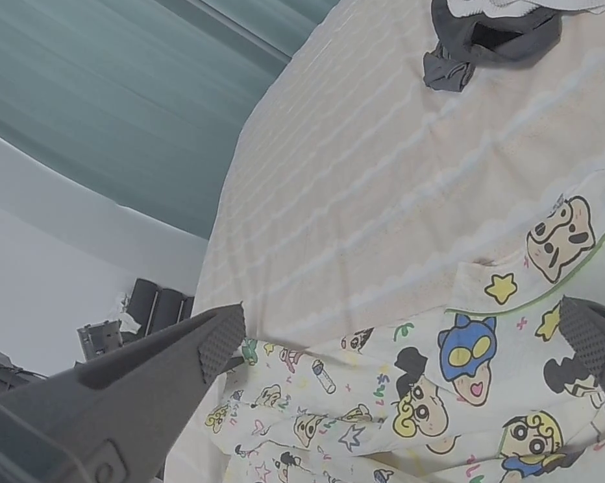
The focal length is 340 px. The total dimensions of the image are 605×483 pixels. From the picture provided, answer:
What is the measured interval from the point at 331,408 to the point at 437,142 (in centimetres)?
28.2

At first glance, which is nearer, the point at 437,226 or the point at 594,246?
the point at 594,246

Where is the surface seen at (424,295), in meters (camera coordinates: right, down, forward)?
(0.098, 0.048, 0.270)

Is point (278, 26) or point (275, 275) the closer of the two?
point (275, 275)

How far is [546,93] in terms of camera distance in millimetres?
198

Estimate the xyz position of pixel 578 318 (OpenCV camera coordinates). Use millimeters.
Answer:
(75, 27, 77)

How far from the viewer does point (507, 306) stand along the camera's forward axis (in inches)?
7.25

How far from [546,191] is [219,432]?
475mm

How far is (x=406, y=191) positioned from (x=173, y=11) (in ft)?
5.00

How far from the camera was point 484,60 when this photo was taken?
9.57 inches

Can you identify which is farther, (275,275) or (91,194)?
(91,194)

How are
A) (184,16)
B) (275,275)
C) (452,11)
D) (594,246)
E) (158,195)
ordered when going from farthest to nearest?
(158,195) > (184,16) > (275,275) > (452,11) > (594,246)

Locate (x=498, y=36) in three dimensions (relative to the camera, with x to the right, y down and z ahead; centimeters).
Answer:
(16.8, -17.5, 22.2)

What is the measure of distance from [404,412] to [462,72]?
0.31m

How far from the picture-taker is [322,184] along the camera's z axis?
1.707ft

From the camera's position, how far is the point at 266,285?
581 millimetres

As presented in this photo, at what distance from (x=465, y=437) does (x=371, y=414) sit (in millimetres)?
96

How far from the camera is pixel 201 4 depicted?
1254 mm

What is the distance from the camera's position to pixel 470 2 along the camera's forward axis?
28.8 centimetres

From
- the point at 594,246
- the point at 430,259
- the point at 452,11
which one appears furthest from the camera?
the point at 452,11

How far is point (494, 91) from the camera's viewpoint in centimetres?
25.1

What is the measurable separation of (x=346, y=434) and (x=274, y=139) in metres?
0.79

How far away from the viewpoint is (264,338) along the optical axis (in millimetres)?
525
